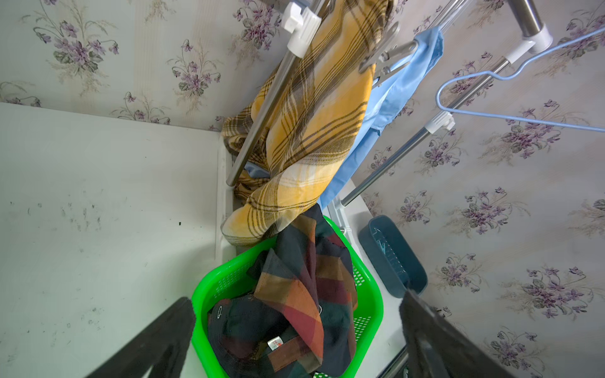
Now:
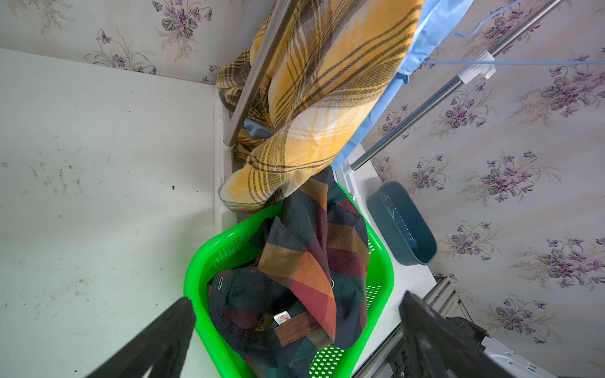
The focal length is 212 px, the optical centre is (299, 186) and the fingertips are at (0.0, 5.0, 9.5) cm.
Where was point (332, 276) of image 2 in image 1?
[321, 303]
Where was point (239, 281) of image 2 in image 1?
[236, 310]
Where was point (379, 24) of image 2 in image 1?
[342, 109]
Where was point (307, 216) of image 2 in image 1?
[298, 248]
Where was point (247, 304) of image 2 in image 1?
[243, 332]
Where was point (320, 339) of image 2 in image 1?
[310, 362]
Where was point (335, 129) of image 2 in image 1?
[315, 179]
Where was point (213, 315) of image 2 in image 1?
[212, 343]
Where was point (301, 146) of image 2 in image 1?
[289, 191]
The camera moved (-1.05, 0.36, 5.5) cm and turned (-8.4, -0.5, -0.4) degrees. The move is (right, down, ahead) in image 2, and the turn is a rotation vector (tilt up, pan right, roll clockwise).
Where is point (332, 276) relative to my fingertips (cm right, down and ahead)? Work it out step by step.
In image 1: (321, 303)
Lens distortion: small, but non-square pixels can throw off triangulation
Depth ≈ 32.1 cm
Right of the camera ≈ 5.1 cm
Down from the camera ≈ 12.7 cm
Offset = (right, down, depth) − fingertips = (5.1, 12.7, 32.1) − (0.0, 5.0, 9.5) = (5.1, 7.7, 22.6) cm
Between the fingers? no
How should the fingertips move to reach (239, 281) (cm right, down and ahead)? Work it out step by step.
In image 1: (236, 310)
Lens distortion: small, but non-square pixels can throw off triangulation
Depth ≈ 31.3 cm
Right of the camera ≈ -8.9 cm
Down from the camera ≈ 13.1 cm
Offset = (right, down, depth) − fingertips = (-8.9, 13.1, 31.3) − (0.0, 5.0, 9.5) = (-8.9, 8.1, 21.8) cm
Between the fingers? no
